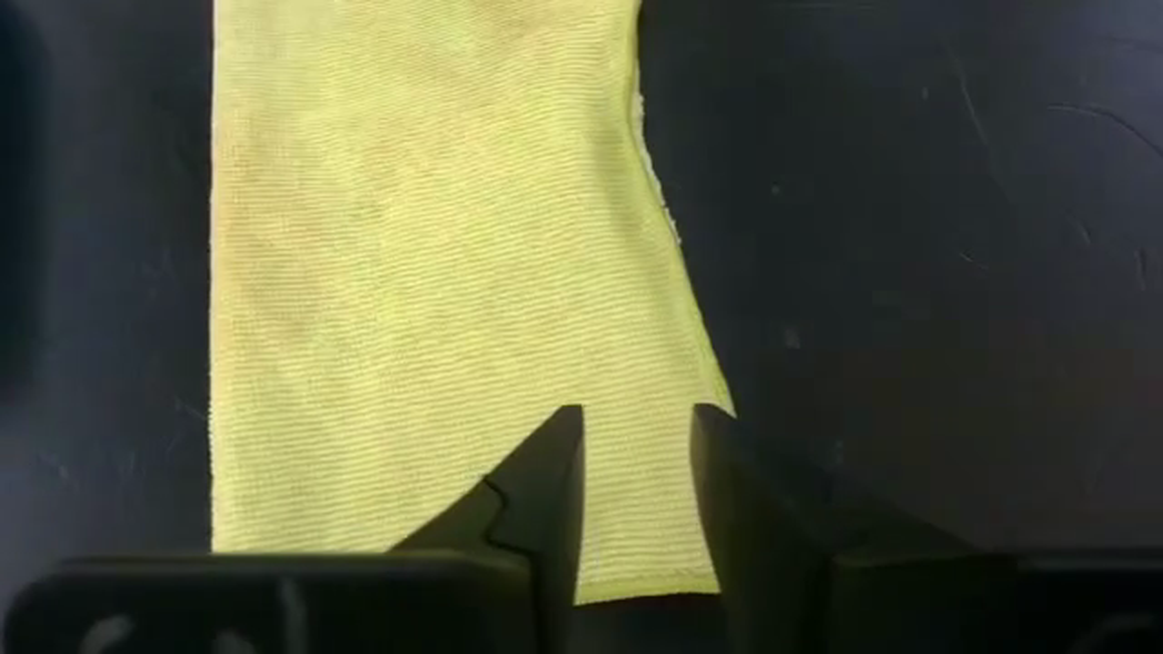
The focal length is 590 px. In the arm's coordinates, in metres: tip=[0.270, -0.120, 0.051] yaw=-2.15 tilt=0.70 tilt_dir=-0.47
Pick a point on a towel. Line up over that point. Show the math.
Towel: pixel (449, 297)
Going straight down, the gripper lands at: (641, 466)
Gap right in the picture ≈ -0.056 m
Gap up in the picture ≈ 0.051 m
Picture right, in the arm's axes = (cos(yaw), sin(yaw)) = (cos(-2.15), sin(-2.15)) = (-0.547, -0.837)
Picture up, in the arm's axes = (-sin(yaw), cos(yaw)) = (0.837, -0.547)
Move = gap right × picture right + gap up × picture up = -0.056 × (-0.547, -0.837) + 0.051 × (0.837, -0.547) = (0.073, 0.019) m
Target = tip + move = (0.270, -0.120) + (0.073, 0.019) = (0.343, -0.101) m
Distance to move = √(0.073² + 0.019²) = 0.075 m
Lined up before moving (within 0.02 m)? 0.075 ≥ 0.02, so no
